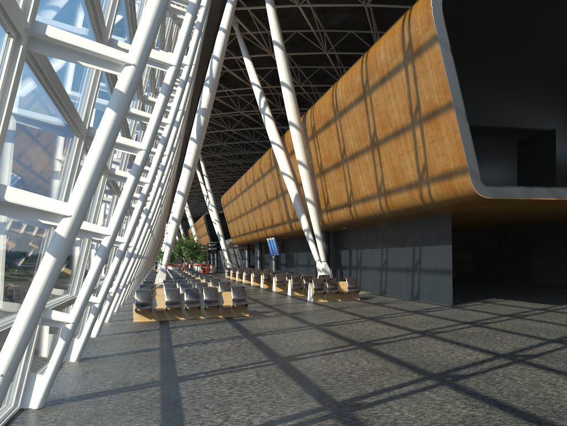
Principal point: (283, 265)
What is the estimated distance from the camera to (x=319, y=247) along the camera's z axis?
22.9 m

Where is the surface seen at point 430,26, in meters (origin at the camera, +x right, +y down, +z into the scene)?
(3.55, -5.77, 11.79)

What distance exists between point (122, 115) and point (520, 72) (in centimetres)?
1940

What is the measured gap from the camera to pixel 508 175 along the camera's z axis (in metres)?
21.7

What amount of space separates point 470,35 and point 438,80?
163 inches

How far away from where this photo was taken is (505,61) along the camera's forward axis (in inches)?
681

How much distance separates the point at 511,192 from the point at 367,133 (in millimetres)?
5584

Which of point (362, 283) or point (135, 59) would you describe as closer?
point (135, 59)

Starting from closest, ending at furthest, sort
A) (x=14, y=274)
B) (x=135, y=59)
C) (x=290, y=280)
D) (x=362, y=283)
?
1. (x=135, y=59)
2. (x=14, y=274)
3. (x=290, y=280)
4. (x=362, y=283)

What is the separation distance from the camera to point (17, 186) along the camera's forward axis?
4.04 meters

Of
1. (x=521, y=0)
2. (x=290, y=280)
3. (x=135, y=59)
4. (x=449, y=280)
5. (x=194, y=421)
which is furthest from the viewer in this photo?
(x=290, y=280)

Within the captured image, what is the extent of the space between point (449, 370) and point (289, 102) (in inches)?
645

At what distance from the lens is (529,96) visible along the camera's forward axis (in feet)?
63.2

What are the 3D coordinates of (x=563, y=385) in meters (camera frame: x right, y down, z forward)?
(3.56, 1.52, 6.22)

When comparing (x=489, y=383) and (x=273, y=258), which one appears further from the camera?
(x=273, y=258)

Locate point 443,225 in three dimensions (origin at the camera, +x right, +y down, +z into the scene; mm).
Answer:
(5380, -1361, 16383)

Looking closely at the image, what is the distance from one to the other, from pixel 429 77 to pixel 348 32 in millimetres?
26094

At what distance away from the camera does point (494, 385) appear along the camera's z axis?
631 cm

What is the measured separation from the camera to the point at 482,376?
6776 mm

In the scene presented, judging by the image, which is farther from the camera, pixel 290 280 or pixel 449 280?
pixel 290 280

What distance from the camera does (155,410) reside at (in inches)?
219

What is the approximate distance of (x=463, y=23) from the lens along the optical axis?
45.6 ft

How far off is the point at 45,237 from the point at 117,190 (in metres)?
5.29
